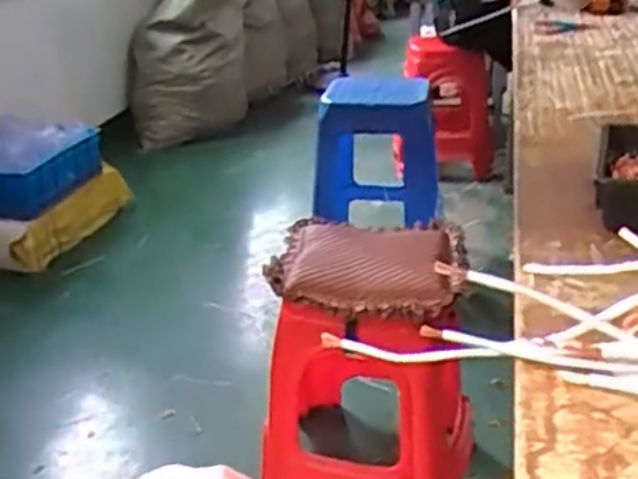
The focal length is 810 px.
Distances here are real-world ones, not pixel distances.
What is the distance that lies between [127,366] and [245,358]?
0.907 feet

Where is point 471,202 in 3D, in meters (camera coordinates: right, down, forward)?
(0.474, -0.117, 2.555)

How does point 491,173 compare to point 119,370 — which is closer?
point 119,370

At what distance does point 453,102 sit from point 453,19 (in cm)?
46.3

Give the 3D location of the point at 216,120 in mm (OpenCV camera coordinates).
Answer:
(-371, -433, 2935)

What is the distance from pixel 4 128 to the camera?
8.131 feet

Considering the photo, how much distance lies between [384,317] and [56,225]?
1529 mm

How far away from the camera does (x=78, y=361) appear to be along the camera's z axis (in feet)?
6.275

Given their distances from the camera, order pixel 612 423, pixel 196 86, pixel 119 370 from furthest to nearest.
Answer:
1. pixel 196 86
2. pixel 119 370
3. pixel 612 423

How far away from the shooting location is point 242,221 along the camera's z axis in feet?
8.238

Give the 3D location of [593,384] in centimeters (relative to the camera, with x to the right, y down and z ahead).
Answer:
(20.9, 11.0, 62.9)

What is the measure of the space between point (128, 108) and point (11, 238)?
30.44 inches

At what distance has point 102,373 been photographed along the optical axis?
6.145ft

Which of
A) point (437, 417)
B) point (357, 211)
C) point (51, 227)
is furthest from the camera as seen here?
point (51, 227)

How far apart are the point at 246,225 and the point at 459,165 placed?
0.690m

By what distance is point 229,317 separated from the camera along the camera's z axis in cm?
198.5

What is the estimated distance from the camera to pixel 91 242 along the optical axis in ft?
8.370

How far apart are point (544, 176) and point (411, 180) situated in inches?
44.16

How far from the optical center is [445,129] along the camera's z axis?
8.202ft

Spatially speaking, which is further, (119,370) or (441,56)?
(441,56)

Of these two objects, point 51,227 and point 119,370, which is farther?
point 51,227

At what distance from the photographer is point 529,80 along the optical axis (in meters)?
1.446

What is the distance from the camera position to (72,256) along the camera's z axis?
2531mm
